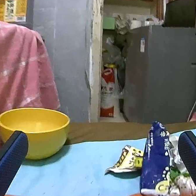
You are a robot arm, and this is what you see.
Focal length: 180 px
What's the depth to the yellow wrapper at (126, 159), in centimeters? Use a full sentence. The yellow wrapper at (126, 159) appears at a camera distance of 29.2 cm.
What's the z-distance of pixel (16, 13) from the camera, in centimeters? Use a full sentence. Looking through the camera, pixel (16, 13) is about 49.2 cm away.
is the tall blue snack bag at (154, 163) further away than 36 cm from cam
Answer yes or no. No.
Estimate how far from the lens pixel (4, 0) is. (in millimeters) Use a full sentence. From the viewpoint of this photo, pixel (4, 0) is 475 mm away.
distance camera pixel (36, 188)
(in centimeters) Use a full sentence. From the lens, pixel (36, 188) is about 23.0 cm away.
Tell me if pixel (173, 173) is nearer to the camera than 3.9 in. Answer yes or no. No.
